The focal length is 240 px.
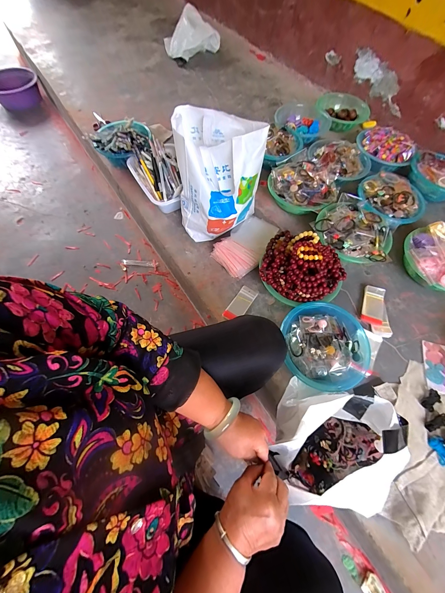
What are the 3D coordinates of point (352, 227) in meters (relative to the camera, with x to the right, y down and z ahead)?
(0.408, -0.217, 0.744)

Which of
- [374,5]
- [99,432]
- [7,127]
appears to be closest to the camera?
[99,432]

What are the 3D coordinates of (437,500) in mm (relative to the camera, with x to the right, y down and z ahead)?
(479, 455, 527)

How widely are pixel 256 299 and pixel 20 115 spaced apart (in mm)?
2136

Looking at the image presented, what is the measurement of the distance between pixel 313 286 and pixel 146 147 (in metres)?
0.803

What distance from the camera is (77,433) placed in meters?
0.192

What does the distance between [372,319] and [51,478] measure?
77.8 cm

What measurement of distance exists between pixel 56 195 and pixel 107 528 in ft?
4.581

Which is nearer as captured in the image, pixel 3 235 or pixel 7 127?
pixel 3 235

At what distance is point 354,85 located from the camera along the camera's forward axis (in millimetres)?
1138

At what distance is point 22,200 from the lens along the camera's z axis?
1171mm

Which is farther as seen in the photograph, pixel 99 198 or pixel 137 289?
pixel 99 198

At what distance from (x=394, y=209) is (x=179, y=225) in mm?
727

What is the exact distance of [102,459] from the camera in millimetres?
204

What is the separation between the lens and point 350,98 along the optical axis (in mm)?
1144

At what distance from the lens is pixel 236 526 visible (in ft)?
1.016

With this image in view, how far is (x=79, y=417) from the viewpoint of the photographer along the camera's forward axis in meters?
0.195

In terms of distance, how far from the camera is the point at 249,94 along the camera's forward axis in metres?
1.193

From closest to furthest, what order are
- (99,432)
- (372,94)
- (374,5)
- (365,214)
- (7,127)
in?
(99,432) → (365,214) → (374,5) → (372,94) → (7,127)

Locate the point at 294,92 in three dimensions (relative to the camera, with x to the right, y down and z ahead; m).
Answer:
(0.391, -1.108, 1.286)

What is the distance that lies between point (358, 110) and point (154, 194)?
1.049 meters

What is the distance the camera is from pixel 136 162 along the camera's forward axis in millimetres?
855
